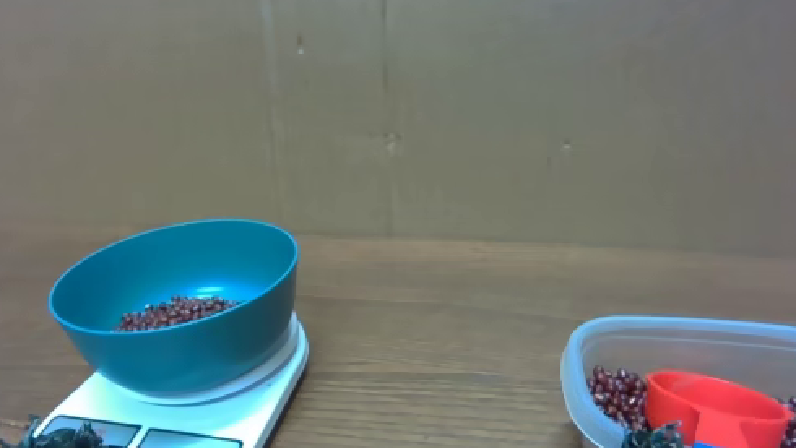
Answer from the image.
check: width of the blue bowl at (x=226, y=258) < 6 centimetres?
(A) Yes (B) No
B
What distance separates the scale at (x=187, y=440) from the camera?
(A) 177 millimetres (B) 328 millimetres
B
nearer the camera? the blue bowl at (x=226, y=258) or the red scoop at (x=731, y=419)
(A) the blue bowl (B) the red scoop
B
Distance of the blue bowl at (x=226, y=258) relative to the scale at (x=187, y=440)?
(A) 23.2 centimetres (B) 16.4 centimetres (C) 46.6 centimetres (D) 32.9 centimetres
B
